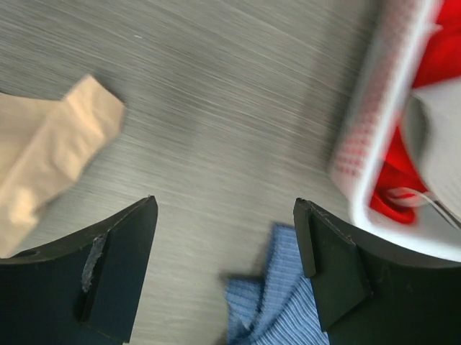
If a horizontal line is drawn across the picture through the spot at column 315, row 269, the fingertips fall above it.
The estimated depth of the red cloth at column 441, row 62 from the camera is 0.243 m.
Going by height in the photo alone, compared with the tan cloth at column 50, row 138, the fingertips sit lower.
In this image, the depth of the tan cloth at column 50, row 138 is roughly 0.260 m.
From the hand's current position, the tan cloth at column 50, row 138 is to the left.
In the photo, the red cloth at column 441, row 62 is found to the right of the gripper.
